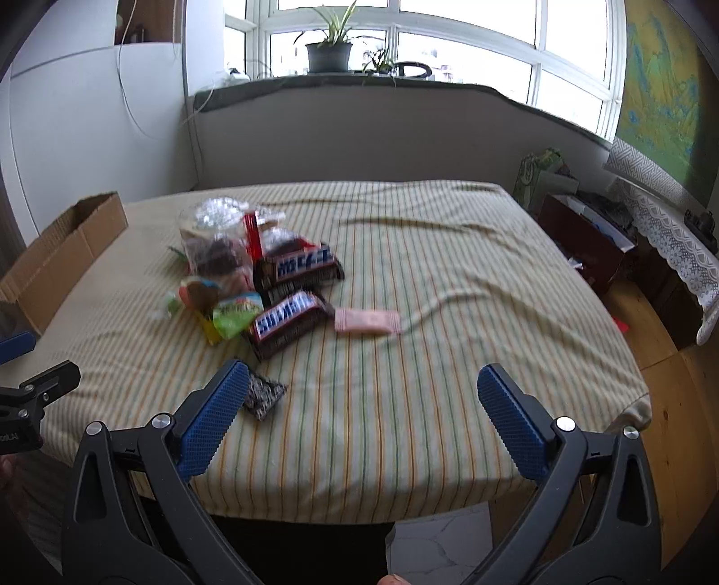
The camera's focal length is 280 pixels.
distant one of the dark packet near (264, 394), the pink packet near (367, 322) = The pink packet
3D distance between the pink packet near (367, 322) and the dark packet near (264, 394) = 9 cm
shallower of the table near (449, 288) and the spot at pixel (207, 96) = The table near (449, 288)
